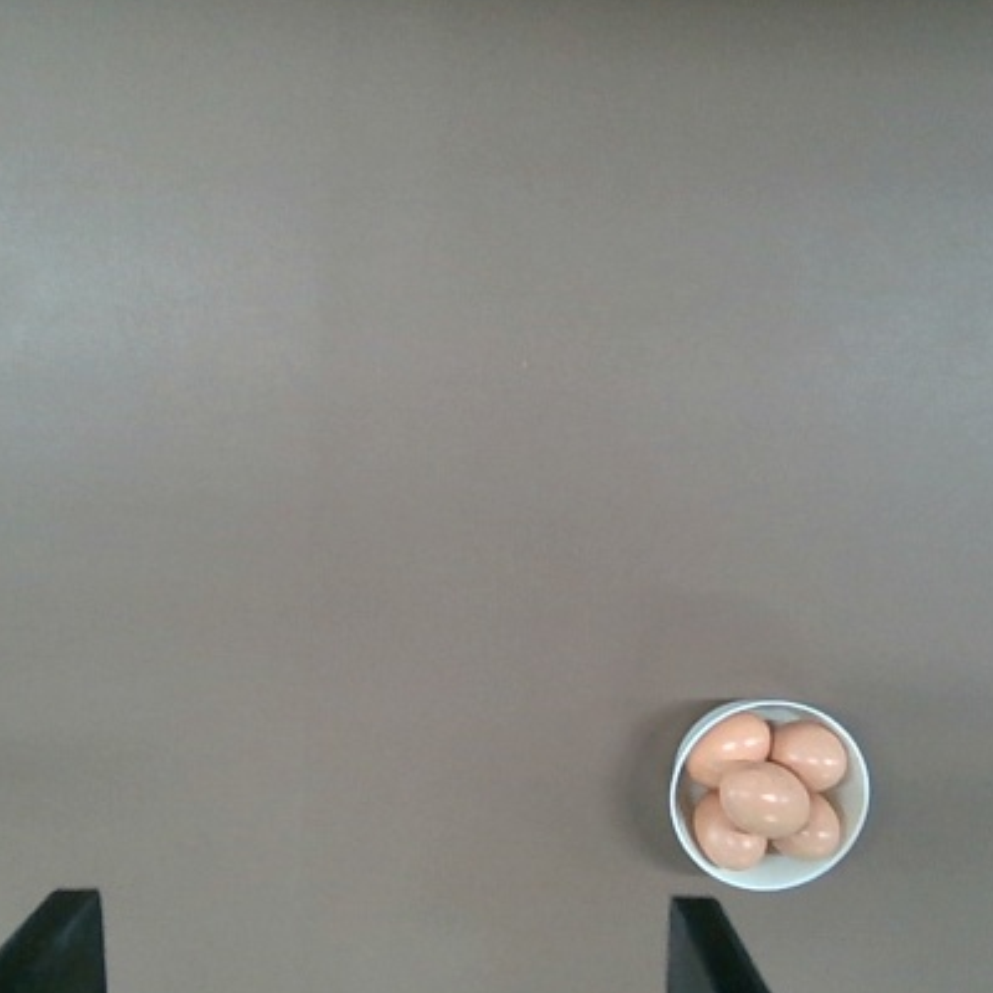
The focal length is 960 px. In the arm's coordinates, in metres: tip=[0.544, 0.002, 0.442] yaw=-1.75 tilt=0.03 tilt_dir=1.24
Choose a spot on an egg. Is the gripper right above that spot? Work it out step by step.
Egg: pixel (763, 793)
Going straight down, the gripper lands at: (453, 584)
Error right in the image: about 0.179 m
Error up in the image: about -0.114 m
Image right, in the arm's axes = (cos(yaw), sin(yaw)) = (cos(-1.75), sin(-1.75)) = (-0.178, -0.984)
Image up, in the arm's axes = (-sin(yaw), cos(yaw)) = (0.984, -0.178)
Move = error right * image right + error up * image up = 0.179 * (-0.178, -0.984) + (-0.114) * (0.984, -0.178) = (-0.144, -0.156) m
Target = tip + move = (0.544, 0.002) + (-0.144, -0.156) = (0.400, -0.154) m
Length of the move = sqrt((-0.144)^2 + (-0.156)^2) = 0.212 m
Lined up (within 0.02 m)? 0.212 >= 0.02, so no
